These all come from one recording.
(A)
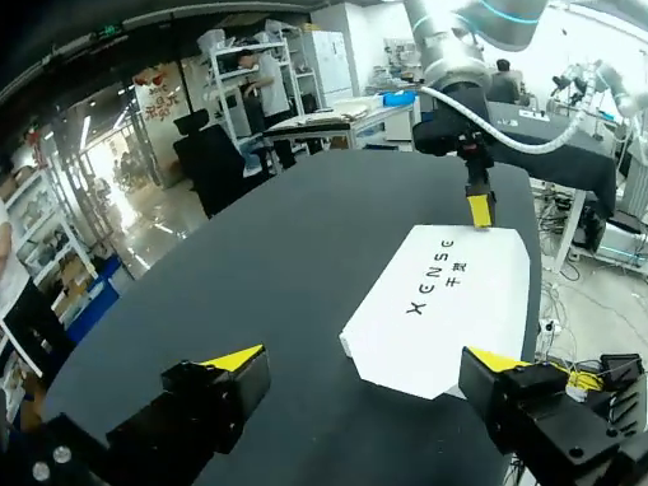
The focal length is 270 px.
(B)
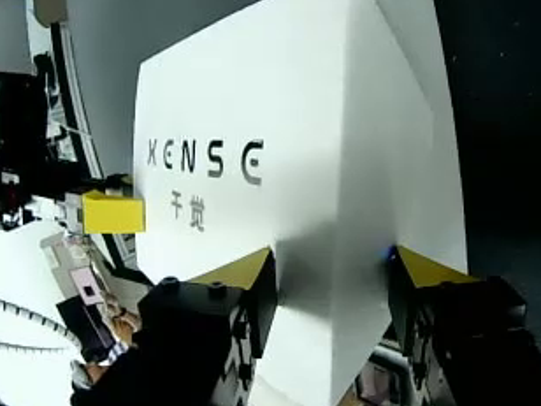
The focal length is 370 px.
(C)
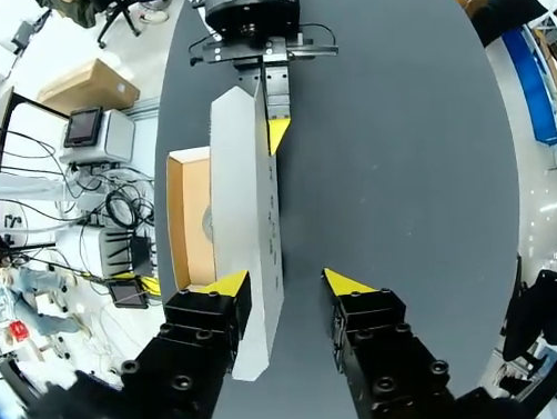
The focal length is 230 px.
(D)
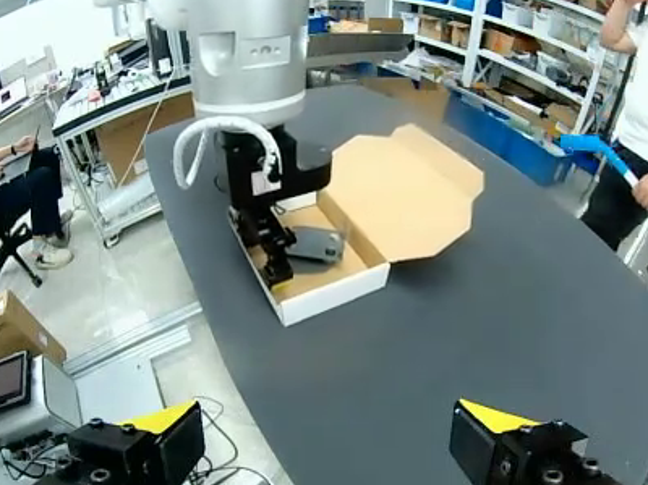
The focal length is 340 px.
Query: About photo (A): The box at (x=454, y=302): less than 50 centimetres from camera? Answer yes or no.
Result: yes
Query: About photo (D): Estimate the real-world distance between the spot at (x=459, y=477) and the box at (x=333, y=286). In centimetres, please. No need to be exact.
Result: 25 centimetres
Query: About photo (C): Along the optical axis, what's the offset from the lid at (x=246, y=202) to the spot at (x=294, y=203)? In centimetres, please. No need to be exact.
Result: 17 centimetres
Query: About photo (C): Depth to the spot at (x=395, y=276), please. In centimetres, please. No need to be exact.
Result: 31 centimetres
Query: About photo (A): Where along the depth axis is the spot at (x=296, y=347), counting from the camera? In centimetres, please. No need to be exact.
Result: 29 centimetres
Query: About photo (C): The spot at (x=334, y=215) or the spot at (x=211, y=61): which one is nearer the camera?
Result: the spot at (x=211, y=61)
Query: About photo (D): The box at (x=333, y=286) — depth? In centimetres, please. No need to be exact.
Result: 38 centimetres
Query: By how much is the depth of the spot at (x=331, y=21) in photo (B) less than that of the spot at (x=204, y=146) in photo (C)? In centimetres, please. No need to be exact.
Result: 23 centimetres
